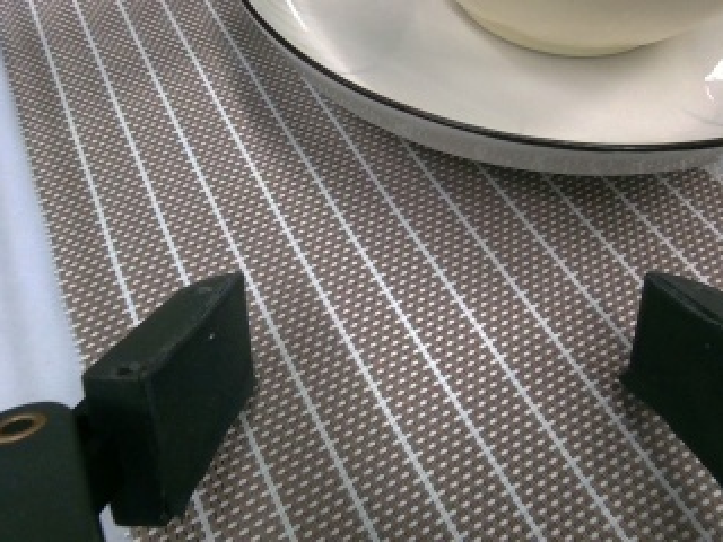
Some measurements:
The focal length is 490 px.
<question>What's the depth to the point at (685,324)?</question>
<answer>About 7.1 centimetres.</answer>
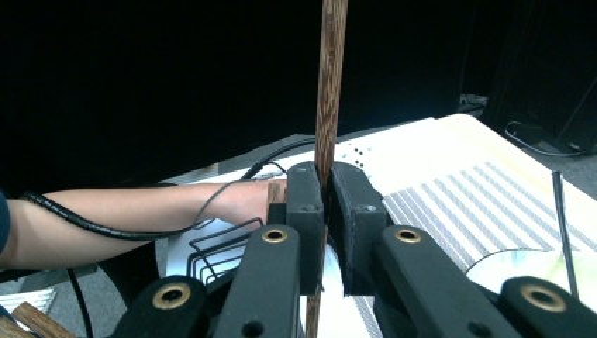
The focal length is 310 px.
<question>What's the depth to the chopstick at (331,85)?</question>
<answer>About 9.0 centimetres.</answer>
